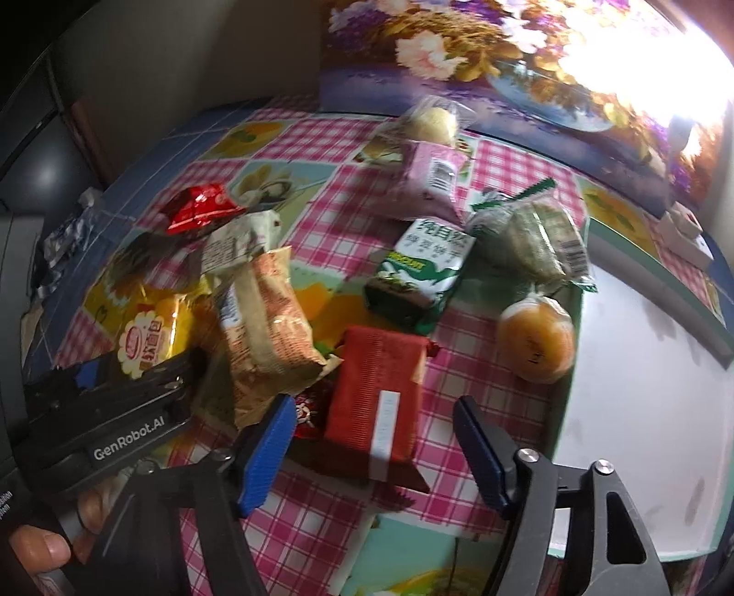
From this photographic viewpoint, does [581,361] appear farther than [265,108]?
No

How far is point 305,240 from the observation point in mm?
202

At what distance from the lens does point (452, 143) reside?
9.27 inches

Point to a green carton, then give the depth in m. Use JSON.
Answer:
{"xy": [421, 271], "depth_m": 0.152}

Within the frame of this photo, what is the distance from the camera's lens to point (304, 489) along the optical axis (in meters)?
0.126

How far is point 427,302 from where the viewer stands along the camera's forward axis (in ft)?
0.470

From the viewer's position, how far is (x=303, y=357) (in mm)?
118

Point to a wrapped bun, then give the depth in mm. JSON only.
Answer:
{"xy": [536, 339], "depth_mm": 127}

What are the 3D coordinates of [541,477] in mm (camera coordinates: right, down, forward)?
(45, 42, 57)

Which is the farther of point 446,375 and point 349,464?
point 446,375

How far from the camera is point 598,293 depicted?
0.543 ft

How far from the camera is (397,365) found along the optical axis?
0.424ft

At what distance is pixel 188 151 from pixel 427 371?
1.581 feet

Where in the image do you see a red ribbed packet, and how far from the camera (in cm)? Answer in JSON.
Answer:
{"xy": [376, 399], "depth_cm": 12.2}

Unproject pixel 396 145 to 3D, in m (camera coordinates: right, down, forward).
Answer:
(0.027, -0.193, 0.262)

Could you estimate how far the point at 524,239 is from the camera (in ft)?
0.452

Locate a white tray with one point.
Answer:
(642,389)

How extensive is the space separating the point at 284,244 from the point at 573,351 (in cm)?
20.2

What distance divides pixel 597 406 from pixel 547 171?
25.7 cm

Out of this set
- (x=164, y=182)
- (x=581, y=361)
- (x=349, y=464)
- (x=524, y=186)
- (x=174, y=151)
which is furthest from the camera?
(x=174, y=151)

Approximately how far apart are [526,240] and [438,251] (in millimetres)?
53

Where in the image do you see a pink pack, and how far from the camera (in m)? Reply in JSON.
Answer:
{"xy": [431, 169], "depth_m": 0.181}
